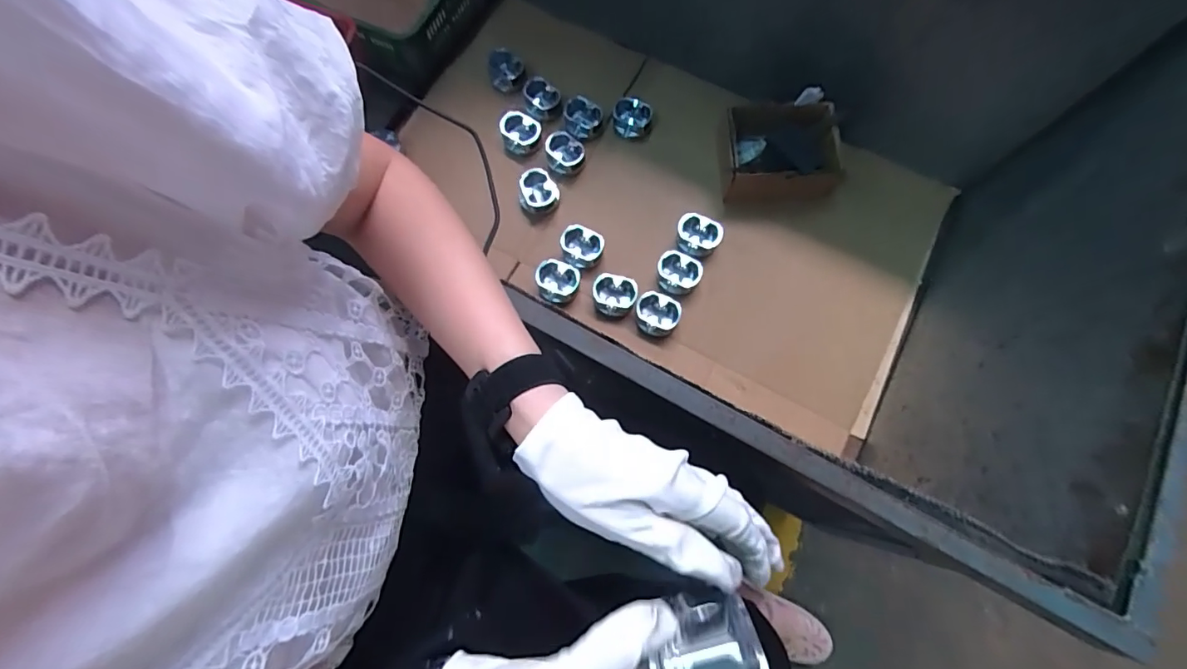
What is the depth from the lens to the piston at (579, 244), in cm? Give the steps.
Opposite edges: (560, 236), (601, 257)
Real size parallel to the image plane ≈ 8.6 cm
Size in the image = √((601 - 560)² + (257 - 236)²) = 46 px
Focal length ≈ 500 px
Distance from the camera = focal length × real size / size in the image = 500 × 8.6 / 46 = 93.5 cm
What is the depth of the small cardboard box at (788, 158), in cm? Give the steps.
Opposite edges: (719, 152), (839, 152)
Real size parallel to the image plane ≈ 23.0 cm
Size in the image = 839 - 719 = 120 px
Distance from the camera = focal length × real size / size in the image = 500 × 23.0 / 120 = 95.8 cm
